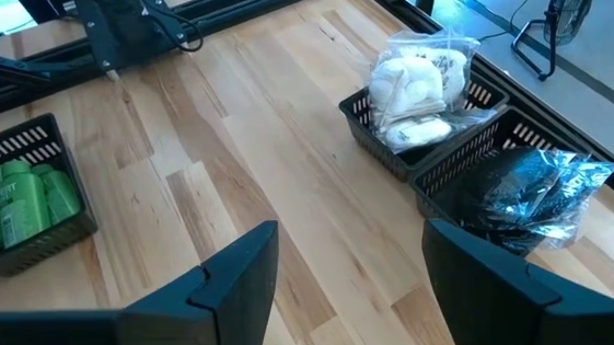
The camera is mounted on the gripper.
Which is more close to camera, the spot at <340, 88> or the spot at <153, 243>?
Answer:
the spot at <153, 243>
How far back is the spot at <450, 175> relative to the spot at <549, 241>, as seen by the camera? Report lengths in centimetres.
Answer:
10.3 cm
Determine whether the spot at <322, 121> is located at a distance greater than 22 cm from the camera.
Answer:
yes
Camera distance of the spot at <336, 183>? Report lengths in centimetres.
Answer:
39.4 cm
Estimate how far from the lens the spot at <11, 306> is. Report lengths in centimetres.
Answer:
34.4 cm
